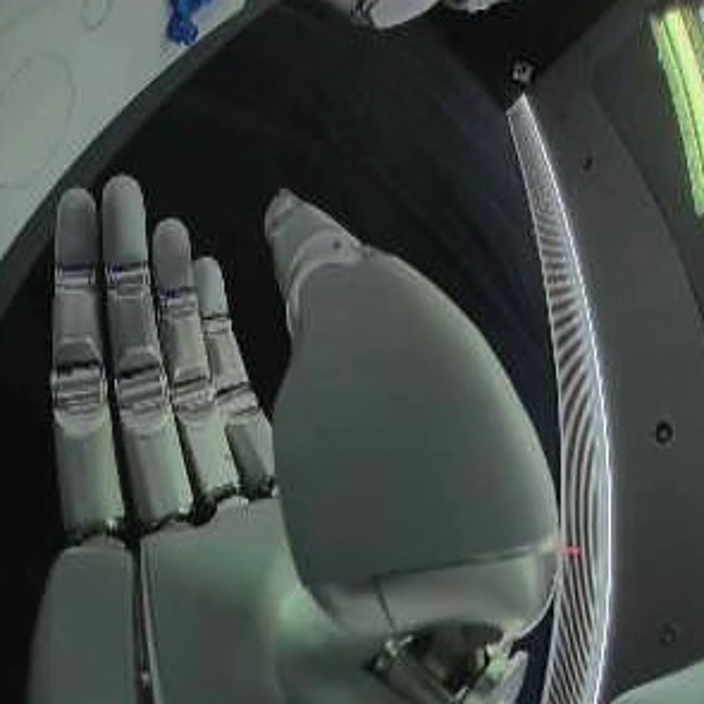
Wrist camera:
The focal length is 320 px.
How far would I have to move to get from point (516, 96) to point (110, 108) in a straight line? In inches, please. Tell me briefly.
Approximately 146.4 in.
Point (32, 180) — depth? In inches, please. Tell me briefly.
About 4.5 in.
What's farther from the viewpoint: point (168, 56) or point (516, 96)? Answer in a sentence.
Point (516, 96) sits farther back.
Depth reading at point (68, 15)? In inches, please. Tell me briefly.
About 3.0 in from the camera.
